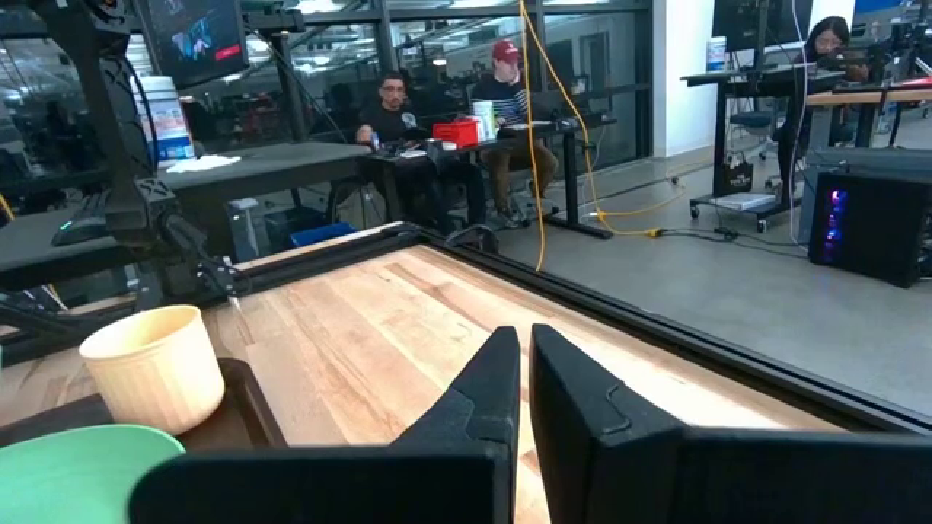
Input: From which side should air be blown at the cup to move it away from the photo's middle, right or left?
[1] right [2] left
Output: [1]
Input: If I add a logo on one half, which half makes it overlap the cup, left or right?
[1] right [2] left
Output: [2]
